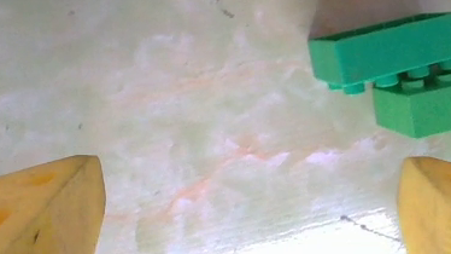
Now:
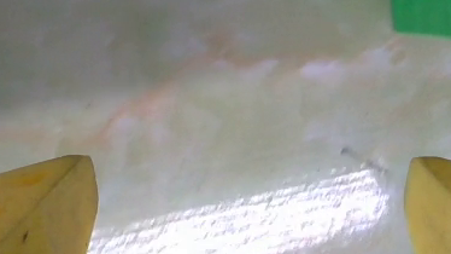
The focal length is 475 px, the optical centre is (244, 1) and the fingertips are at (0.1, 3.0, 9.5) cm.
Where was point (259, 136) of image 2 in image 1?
[279, 209]
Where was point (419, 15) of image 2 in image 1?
[393, 116]
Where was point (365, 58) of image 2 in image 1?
[356, 146]
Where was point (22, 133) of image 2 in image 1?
[112, 214]
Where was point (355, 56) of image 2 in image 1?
[347, 145]
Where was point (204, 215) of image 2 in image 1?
out of view
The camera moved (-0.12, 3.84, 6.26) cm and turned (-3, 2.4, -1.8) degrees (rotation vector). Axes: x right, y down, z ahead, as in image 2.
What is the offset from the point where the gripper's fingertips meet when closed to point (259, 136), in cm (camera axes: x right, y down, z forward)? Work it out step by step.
Match in image 1: (279, 209)
Lens distortion: small
With the camera's turn undone = (279, 209) rotated by (3, -2.4, 1.8) degrees = (253, 180)
Disparity in y = 180 - 136 = 44 px
Pixels from centre = 180 - 1 = 179 px
Depth = (focal length × move down - pixels from centre × move ahead) / disparity = (475 × 3.84 - 179 × 6.26) / 44 = (1824 - 1120.54) / 44 = 703.46 / 44 = 16.0 cm
Right of the camera = (x - centre x) × depth / focal length = (259 - 244) × 16.0 / 475 = 0.5 cm
Down from the camera = (y - centre y) × depth / focal length = (136 - 1) × 16.0 / 475 = 4.5 cm
Offset = (right, down, depth) - fingertips = (0.5, 4.5, 16.0) - (0.1, 3.0, 9.5) = (0.4, 1.5, 6.5) cm
Would closing now pinch that exact spot? no
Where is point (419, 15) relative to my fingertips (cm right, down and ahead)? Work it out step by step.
Match in image 1: (393, 116)
Lens distortion: small
With the camera's turn undone = (393, 116) rotated by (3, -2.4, 1.8) degrees = (367, 93)
Disparity in y = 93 - 15 = 78 px
Pixels from centre = 93 - 1 = 92 px
Depth = (focal length × move down - pixels from centre × move ahead) / disparity = (475 × 3.84 - 92 × 6.26) / 78 = (1824 - 575.92) / 78 = 1248.08 / 78 = 16.0 cm
Right of the camera = (x - centre x) × depth / focal length = (419 - 244) × 16.0 / 475 = 5.9 cm
Down from the camera = (y - centre y) × depth / focal length = (15 - 1) × 16.0 / 475 = 0.5 cm
Offset = (right, down, depth) - fingertips = (5.9, 0.5, 16.0) - (0.1, 3.0, 9.5) = (5.8, -2.5, 6.5) cm
Would closing now pinch that exact spot? no
